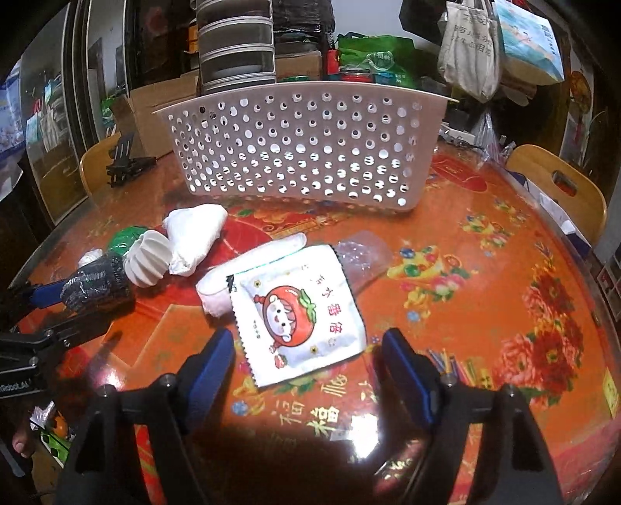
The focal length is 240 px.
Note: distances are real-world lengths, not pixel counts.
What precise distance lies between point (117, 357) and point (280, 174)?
0.21 metres

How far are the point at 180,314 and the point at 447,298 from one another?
191 millimetres

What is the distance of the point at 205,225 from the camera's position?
0.593 feet

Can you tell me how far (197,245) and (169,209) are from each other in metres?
0.14

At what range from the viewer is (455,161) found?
1.241 ft

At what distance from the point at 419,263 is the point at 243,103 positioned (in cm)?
19.7

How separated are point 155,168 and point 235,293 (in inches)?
18.45

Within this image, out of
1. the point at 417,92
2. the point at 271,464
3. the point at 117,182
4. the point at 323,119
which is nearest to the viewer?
the point at 271,464

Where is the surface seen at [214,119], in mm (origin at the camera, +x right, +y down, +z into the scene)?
(-85, -134, 175)

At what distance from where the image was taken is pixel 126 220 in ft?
0.83

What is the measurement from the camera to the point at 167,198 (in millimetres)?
286

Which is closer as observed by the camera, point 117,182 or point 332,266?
point 332,266

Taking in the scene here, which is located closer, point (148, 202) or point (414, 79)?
point (148, 202)

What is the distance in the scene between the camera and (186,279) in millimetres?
173

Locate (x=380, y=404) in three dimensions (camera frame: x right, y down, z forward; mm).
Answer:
(38, 71, 104)

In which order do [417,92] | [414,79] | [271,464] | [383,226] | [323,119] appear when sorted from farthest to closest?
[414,79], [383,226], [323,119], [417,92], [271,464]

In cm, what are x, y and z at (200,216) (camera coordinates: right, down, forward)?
(-9.2, -4.3, 18.7)

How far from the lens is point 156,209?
26.6cm

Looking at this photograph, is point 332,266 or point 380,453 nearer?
point 380,453

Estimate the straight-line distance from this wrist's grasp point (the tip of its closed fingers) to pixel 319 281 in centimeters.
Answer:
2.9

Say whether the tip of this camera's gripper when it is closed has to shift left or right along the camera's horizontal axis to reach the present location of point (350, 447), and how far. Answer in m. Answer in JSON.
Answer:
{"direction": "right", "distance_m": 0.019}

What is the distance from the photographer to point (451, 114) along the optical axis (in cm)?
51.5

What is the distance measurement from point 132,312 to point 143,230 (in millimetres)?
103

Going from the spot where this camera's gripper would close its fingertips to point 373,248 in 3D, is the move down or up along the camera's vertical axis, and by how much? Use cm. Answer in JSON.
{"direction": "up", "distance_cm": 4.9}

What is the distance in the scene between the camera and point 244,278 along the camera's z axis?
133 millimetres

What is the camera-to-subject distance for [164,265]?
152 mm

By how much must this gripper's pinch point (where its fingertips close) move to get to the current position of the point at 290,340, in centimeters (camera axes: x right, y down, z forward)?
(-1.0, 0.1, -1.1)
